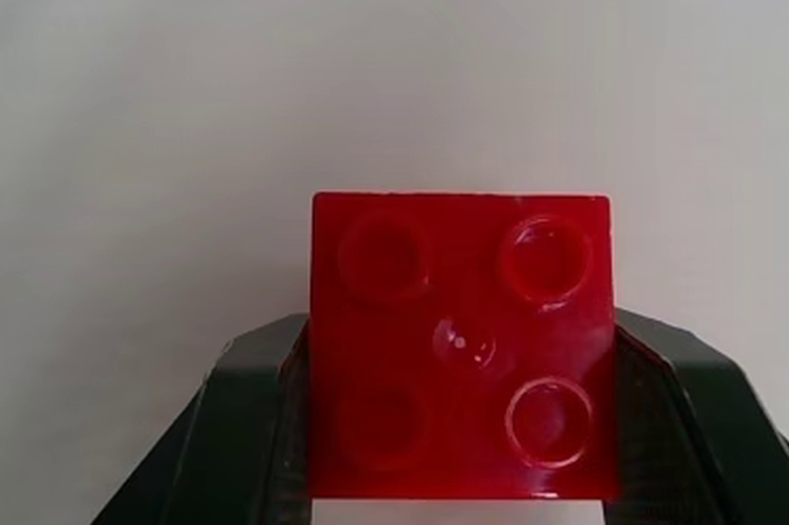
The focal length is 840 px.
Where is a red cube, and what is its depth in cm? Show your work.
Location: (463, 344)
Edge pixels: (463, 499), (465, 196)
Span in pixels = √((465 - 463)² + (499 - 196)²) = 303 px
Actual span ≈ 3.1 cm
Distance = focal length × actual span / span in pixels = 840 × 3.1 / 303 = 8.6 cm
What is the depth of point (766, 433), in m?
0.067
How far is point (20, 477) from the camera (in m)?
0.112
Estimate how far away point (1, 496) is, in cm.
11.1
